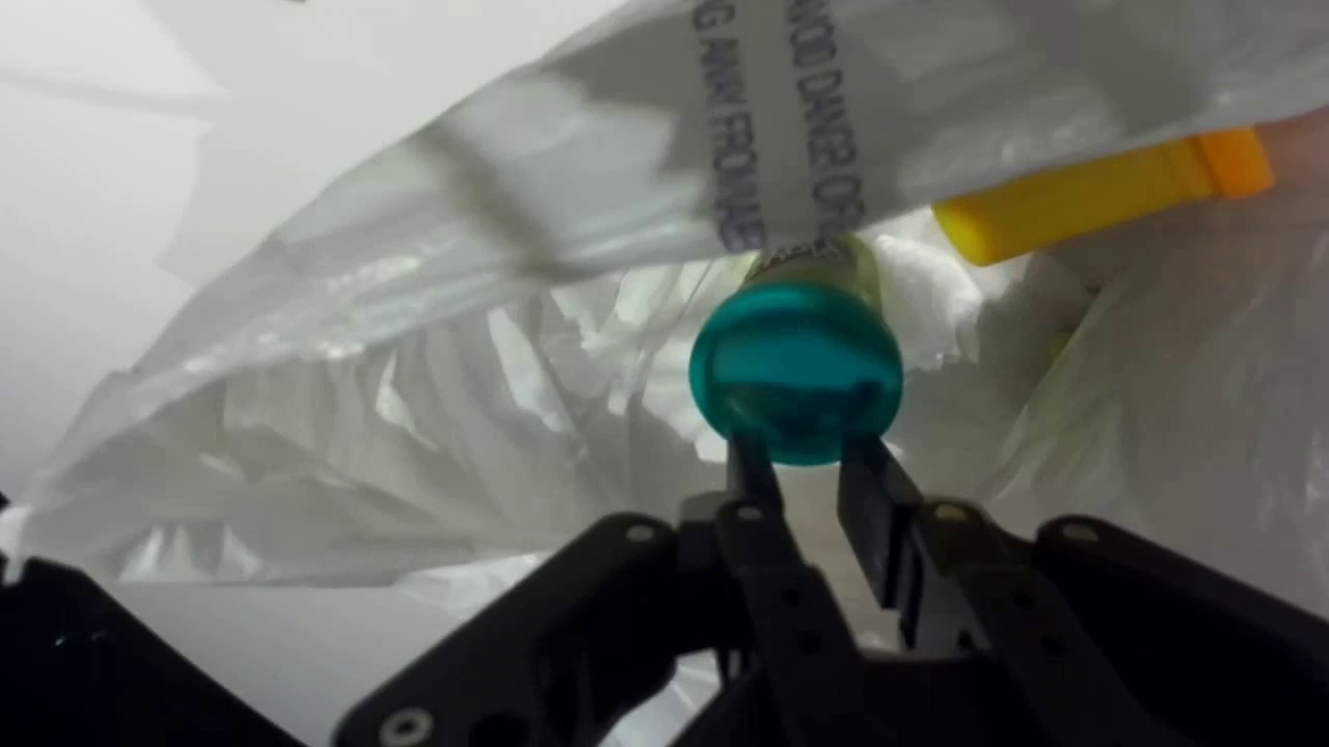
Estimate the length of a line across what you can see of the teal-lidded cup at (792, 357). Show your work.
Real size ≈ 4.8 cm
Endpoints: (690, 384), (890, 332)
Apparent size = sqrt((890 - 690)^2 + (384 - 332)^2) = 207 px
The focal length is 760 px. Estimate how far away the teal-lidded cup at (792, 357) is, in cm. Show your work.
Depth = focal length * real size / apparent size = 760 * 4.8 / 207 = 17.6 cm
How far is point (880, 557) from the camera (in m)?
0.141
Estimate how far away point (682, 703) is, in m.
0.370
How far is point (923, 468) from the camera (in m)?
0.248
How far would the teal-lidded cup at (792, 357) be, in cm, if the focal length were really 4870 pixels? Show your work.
Depth = focal length * real size / apparent size = 4870 * 4.8 / 207 = 112.9 cm
